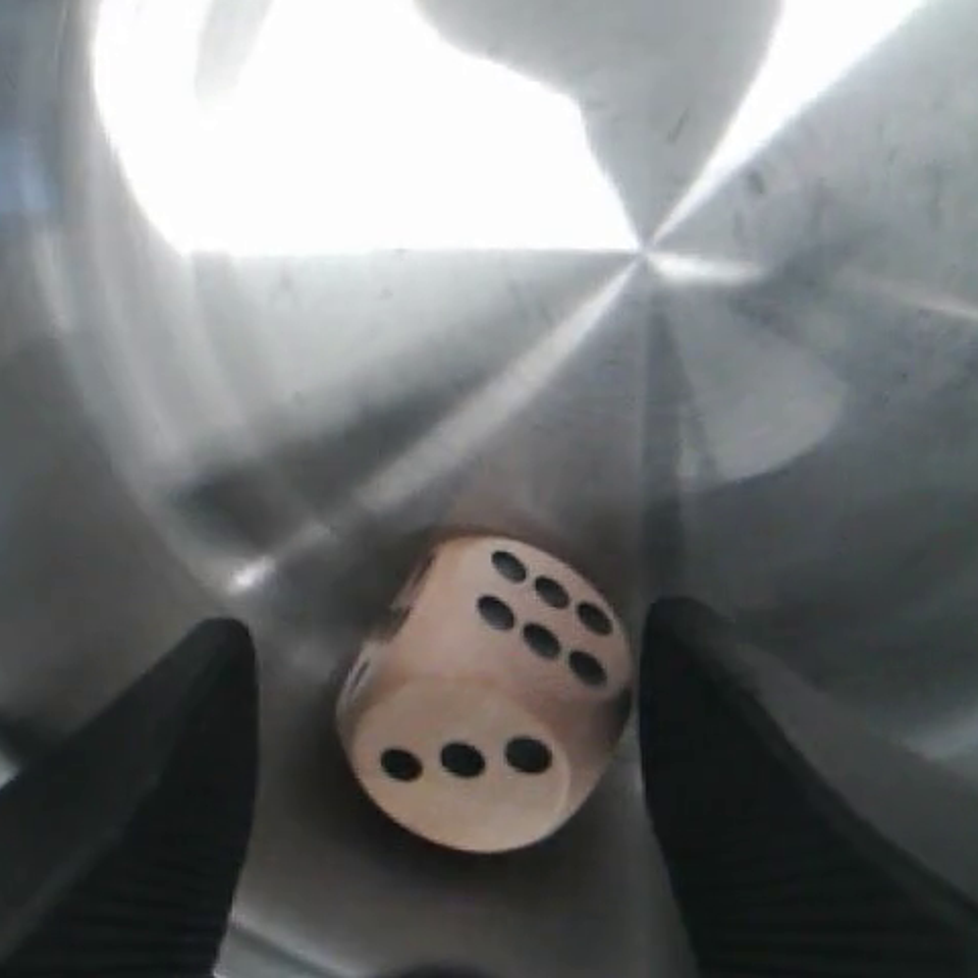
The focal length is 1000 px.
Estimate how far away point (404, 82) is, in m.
0.12
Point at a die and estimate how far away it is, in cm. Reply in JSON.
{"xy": [483, 701], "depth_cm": 11.1}
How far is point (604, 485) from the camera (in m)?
0.13
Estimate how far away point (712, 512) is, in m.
0.13
